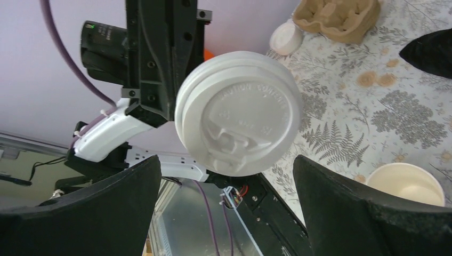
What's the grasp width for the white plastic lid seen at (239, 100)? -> 8.0 centimetres.
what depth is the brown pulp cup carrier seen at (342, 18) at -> 55.5 centimetres.
